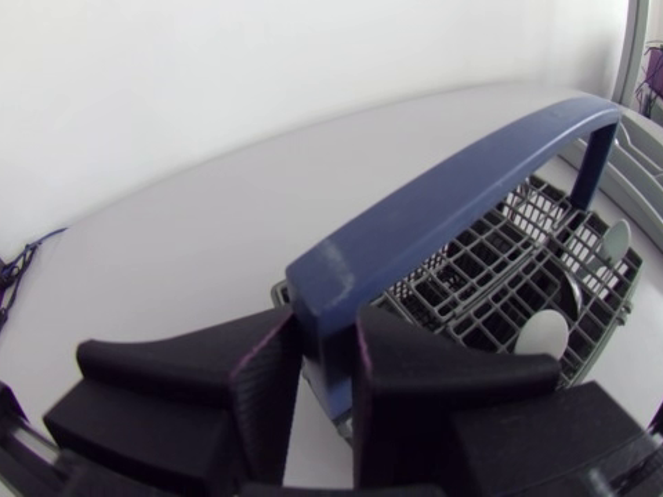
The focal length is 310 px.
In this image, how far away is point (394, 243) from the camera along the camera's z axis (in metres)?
0.07

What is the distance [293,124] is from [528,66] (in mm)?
690

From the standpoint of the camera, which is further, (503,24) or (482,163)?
(503,24)

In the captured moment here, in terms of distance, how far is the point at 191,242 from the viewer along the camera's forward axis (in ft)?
1.27

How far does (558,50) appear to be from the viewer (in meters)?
0.63

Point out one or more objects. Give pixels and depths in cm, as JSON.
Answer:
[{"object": "handle", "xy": [464, 193], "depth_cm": 7.2}]

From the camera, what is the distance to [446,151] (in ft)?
1.47

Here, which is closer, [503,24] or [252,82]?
[252,82]

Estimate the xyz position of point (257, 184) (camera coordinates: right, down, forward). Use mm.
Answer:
(-110, -94, 449)

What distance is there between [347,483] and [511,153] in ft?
0.79

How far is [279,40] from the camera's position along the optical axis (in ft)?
1.43

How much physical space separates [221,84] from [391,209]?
503mm

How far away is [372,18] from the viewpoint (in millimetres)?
454

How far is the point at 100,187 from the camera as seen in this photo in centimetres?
47.4

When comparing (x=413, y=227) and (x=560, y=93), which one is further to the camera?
(x=560, y=93)

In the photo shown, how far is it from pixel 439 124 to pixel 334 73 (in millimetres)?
215

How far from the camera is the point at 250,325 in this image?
0.07m

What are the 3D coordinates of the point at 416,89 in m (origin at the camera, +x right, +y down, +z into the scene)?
(0.183, -0.342, 0.594)
